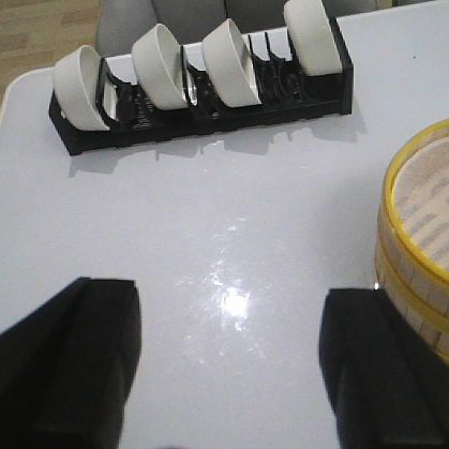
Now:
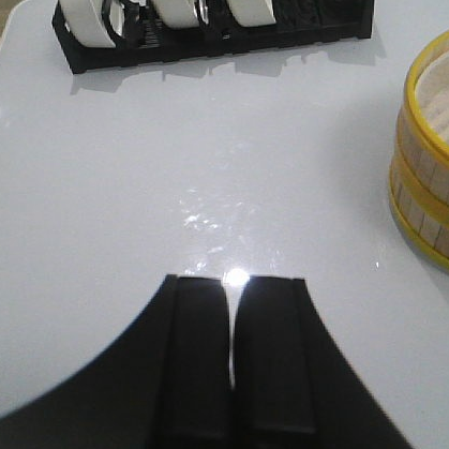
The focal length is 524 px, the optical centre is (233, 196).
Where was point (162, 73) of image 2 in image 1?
[155, 152]
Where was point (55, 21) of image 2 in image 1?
[51, 112]
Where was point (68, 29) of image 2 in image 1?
[63, 116]
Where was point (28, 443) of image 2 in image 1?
on the gripper
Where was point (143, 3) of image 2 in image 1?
[134, 83]
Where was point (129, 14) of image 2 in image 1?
[121, 94]
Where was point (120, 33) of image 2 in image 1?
[114, 116]
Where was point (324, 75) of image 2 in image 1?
[309, 152]
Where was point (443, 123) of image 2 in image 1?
[420, 221]
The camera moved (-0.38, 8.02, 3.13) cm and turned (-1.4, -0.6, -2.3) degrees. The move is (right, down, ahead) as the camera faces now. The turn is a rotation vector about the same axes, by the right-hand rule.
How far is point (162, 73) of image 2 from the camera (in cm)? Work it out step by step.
In image 1: (155, 152)
Lens distortion: small
Corrected for the turn = (155, 152) rotated by (1.4, 0.6, 2.3) degrees = (163, 136)
Disparity in y = 136 - 73 = 63 px
Pixels from centre = 136 - 196 = -60 px
Depth = (focal length * move down - pixels from centre * move ahead) / disparity = (524 * 8.02 - (-60) * 3.13) / 63 = (4202.48 - (-187.8)) / 63 = 4390.28 / 63 = 69.7 cm
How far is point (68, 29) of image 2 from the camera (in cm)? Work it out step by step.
In image 1: (63, 116)
Lens distortion: small
Corrected for the turn = (63, 116) rotated by (1.4, 0.6, 2.3) degrees = (72, 96)
Disparity in y = 96 - 29 = 67 px
Pixels from centre = 96 - 196 = -100 px
Depth = (focal length * move down - pixels from centre * move ahead) / disparity = (524 * 8.02 - (-100) * 3.13) / 67 = (4202.48 - (-313)) / 67 = 4515.48 / 67 = 67.4 cm
